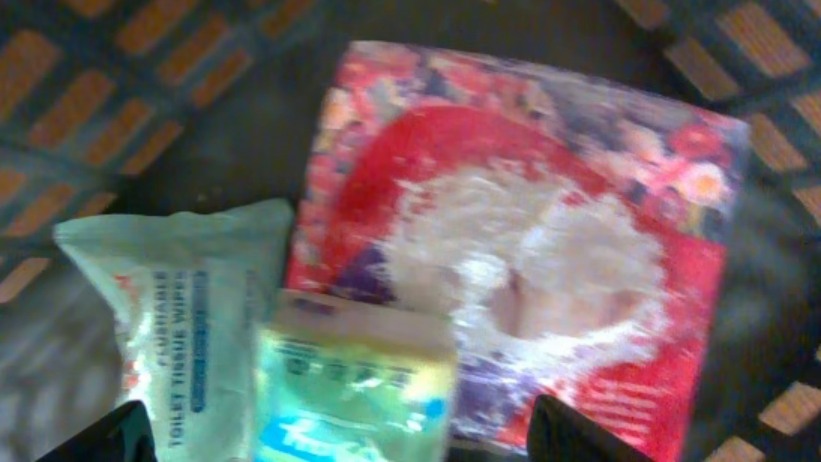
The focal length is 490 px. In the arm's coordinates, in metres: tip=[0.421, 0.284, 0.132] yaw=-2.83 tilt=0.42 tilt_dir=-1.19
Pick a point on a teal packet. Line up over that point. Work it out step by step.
Teal packet: at (357, 359)
Going straight down, the gripper lands at: (343, 387)
Offset right in the image: about 0.003 m
Offset up in the image: about 0.007 m
Image right, in the arm's axes = (cos(yaw), sin(yaw)) = (cos(-2.83), sin(-2.83)) = (-0.952, -0.307)
Image up, in the arm's axes = (-sin(yaw), cos(yaw)) = (0.307, -0.952)
Move = offset right * image right + offset up * image up = 0.003 * (-0.952, -0.307) + 0.007 * (0.307, -0.952) = (-0.001, -0.008) m
Target = tip + move = (0.421, 0.284) + (-0.001, -0.008) = (0.420, 0.276) m
Length of the move = sqrt((-0.001)^2 + (-0.008)^2) = 0.008 m
Lined up before the move (within 0.02 m)? 0.008 < 0.02, so yes
